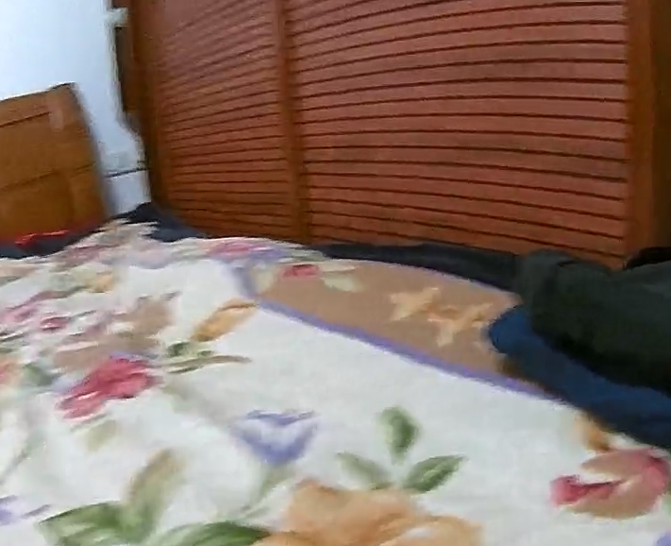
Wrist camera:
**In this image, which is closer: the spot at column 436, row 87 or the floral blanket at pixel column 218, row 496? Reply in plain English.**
The floral blanket at pixel column 218, row 496, it seems.

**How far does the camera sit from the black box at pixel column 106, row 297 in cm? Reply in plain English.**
This image doesn't seem to have a black box in it.

